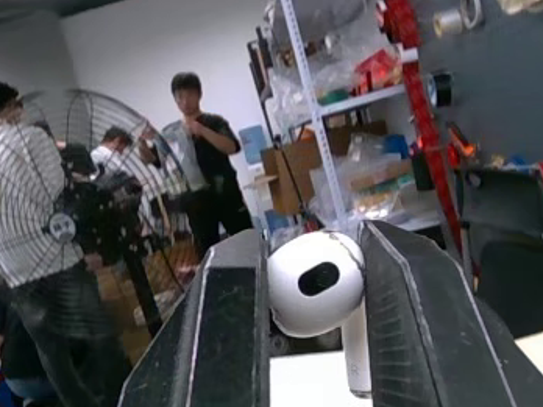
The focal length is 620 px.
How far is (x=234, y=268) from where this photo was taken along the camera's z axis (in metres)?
0.077

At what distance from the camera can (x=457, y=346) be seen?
0.215 ft

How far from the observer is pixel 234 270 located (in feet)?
0.252

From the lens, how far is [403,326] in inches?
2.85

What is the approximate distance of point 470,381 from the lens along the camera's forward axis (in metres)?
0.062

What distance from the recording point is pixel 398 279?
0.078m

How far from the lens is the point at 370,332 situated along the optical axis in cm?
8.5
